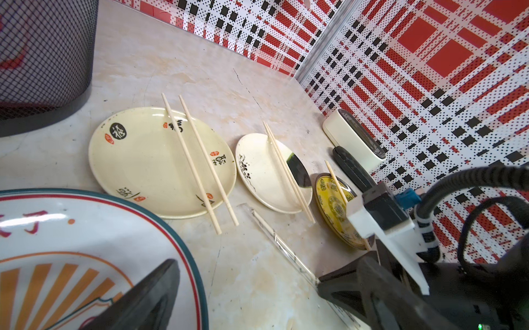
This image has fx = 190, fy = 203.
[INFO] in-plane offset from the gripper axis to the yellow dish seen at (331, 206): 12.4 centimetres right; 14.4 centimetres down
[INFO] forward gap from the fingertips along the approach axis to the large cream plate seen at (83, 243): 3.5 centimetres
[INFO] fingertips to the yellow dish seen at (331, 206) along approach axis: 22.2 centimetres
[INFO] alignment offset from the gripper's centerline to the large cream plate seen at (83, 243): 13.6 centimetres left; 2.3 centimetres down
